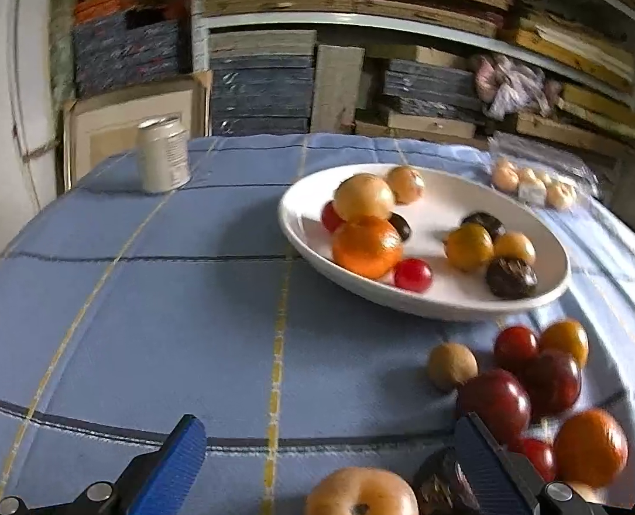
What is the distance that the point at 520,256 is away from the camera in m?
0.264

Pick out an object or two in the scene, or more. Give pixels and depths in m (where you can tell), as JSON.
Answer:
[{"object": "pale orange fruit", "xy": [360, 514], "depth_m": 0.106}, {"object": "dark fruit", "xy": [441, 491], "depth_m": 0.118}, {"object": "silver can", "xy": [163, 155], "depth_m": 0.389}, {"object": "white plate", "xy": [552, 280]}]

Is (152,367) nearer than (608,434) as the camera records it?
No

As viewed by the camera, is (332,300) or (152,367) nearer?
(152,367)

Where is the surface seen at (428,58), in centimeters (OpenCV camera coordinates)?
(40.5, -78.5, 119.1)

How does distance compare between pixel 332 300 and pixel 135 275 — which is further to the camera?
pixel 135 275

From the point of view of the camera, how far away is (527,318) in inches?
9.48

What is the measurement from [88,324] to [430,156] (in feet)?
1.775

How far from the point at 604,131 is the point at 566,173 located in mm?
1184

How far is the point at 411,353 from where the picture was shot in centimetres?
21.0

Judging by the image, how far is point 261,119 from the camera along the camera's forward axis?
1.328 meters

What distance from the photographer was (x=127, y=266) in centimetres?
28.1

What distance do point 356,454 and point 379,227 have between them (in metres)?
0.145

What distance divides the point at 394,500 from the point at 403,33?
1509mm

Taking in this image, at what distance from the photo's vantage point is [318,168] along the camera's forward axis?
487 millimetres

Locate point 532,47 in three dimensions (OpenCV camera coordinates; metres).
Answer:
(0.783, -0.851, 1.021)

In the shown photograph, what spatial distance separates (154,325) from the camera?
8.78 inches

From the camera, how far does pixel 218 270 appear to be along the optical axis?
0.278 meters
